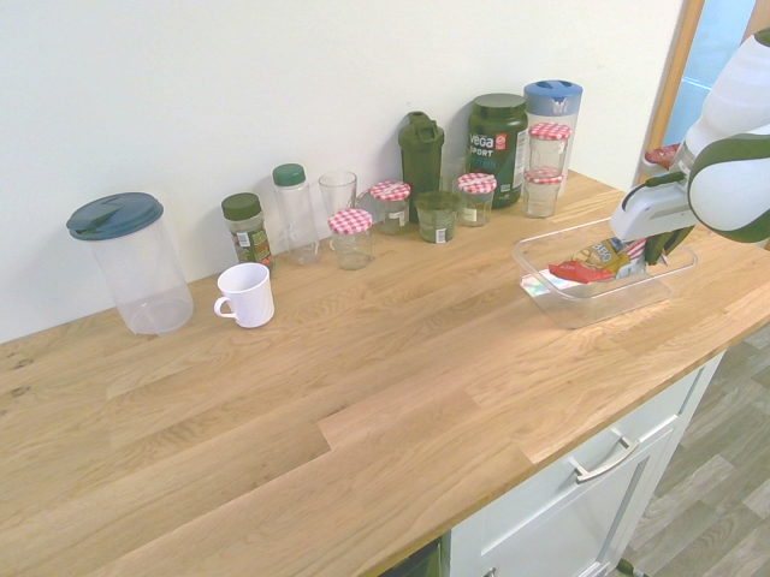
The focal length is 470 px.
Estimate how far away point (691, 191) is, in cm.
55.3
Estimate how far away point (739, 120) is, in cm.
46.8
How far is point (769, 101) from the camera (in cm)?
44.2
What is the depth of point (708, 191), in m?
0.432
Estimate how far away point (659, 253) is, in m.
0.677
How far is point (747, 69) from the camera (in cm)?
44.2
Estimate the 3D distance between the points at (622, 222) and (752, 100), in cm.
18.4
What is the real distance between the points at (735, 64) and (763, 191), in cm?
15.2
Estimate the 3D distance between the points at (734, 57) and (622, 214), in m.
0.194
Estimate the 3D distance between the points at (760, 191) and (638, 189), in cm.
16.9
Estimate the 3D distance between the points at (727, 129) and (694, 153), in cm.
4.6
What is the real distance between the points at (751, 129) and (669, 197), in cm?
10.9
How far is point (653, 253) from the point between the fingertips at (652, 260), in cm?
2.9
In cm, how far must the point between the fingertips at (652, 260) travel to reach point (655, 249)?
3.8
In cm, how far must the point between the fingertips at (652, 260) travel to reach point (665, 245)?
5.4
